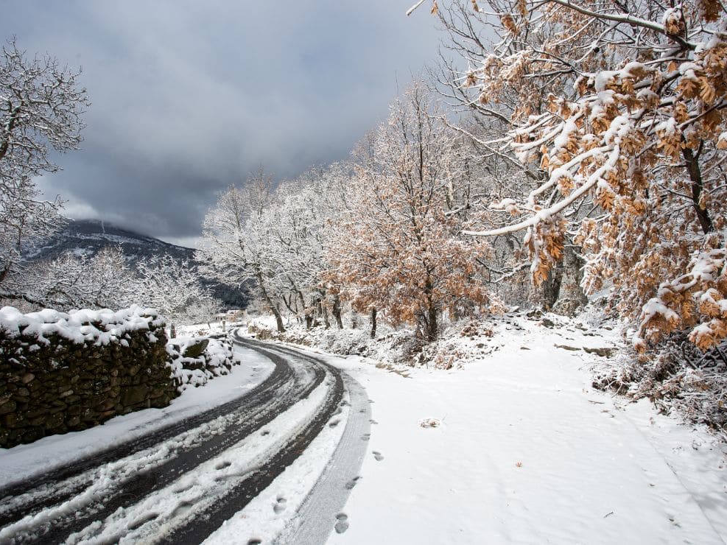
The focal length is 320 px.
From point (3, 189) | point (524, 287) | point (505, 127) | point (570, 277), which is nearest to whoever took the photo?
point (3, 189)

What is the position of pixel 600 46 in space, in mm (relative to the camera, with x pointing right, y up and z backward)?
(2615, 2488, -3591)

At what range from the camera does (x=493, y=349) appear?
10.3m

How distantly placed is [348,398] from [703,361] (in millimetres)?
5992

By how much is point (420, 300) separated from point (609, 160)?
392 inches

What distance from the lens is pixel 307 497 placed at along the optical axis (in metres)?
3.07

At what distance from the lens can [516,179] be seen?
15133 mm

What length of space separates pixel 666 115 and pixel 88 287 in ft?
41.0

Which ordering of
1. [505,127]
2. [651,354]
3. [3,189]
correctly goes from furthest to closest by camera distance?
[505,127] → [3,189] → [651,354]

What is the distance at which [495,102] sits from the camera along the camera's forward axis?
3.78m

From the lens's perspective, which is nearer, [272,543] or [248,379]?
[272,543]

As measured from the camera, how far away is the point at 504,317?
12.2m

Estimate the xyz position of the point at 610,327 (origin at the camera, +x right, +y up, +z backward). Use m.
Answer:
(7.96, -1.77, -10.47)

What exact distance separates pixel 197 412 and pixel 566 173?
6.94 metres

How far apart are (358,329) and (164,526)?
18.3 metres

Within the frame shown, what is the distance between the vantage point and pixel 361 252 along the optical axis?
1307cm

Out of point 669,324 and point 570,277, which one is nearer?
point 669,324

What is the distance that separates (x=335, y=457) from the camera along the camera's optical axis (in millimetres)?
3978

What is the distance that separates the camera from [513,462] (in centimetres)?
379

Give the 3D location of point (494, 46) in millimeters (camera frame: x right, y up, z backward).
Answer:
(1432, 2472, -3538)

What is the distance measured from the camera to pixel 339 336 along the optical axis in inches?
777

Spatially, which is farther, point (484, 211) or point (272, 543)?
point (484, 211)

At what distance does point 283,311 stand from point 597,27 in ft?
137
